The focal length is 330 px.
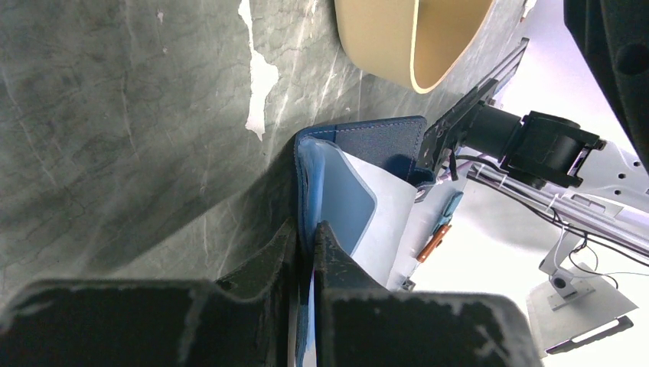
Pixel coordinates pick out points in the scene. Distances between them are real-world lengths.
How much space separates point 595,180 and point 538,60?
0.361 m

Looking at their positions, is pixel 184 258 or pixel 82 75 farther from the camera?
pixel 184 258

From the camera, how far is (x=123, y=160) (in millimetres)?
104

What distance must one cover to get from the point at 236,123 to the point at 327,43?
61 mm

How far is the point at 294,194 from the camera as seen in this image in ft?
0.628

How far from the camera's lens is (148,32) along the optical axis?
9.2cm

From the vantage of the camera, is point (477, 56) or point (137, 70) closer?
point (137, 70)

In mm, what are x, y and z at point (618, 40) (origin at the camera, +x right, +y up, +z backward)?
(92, 46, -103)

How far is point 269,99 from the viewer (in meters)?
0.143

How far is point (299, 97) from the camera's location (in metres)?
0.158

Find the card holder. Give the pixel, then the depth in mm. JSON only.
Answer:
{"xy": [383, 141], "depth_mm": 198}

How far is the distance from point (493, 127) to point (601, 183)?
0.442 feet

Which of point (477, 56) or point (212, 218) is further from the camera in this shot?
point (477, 56)

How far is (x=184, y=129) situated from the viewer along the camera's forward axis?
0.116 metres

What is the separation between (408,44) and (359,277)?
94 mm

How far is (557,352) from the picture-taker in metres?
0.622

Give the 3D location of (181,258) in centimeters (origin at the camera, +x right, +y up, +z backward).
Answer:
(-6.3, -3.2, -14.5)

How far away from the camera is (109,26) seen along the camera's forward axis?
0.276 ft
